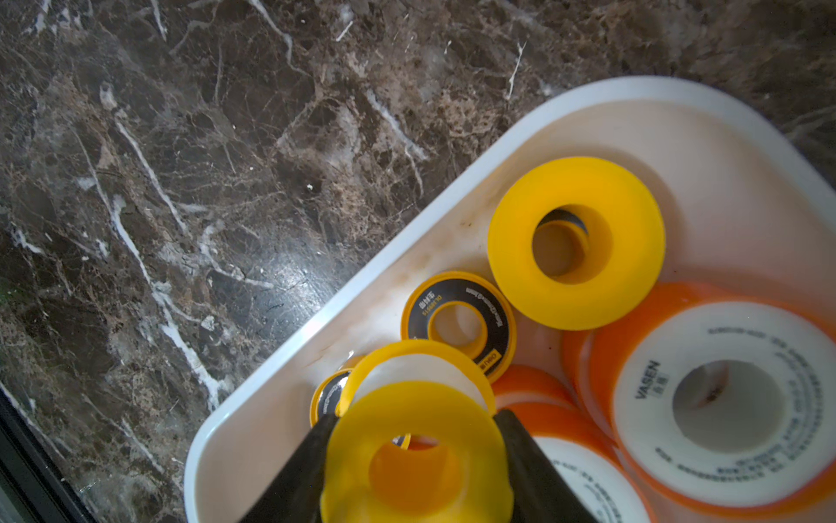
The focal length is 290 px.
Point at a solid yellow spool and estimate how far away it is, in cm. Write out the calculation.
Location: (457, 485)
Endpoints: (327, 452), (505, 452)
Size in pixels = 505 - 327 = 178 px
True size: about 4.6 cm
Depth = focal length * true size / size in pixels = 290 * 4.6 / 178 = 7.5 cm
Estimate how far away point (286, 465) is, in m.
0.070
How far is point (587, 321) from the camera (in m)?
0.107
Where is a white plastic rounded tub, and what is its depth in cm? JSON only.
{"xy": [747, 204], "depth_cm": 9.0}
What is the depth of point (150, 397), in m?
0.207
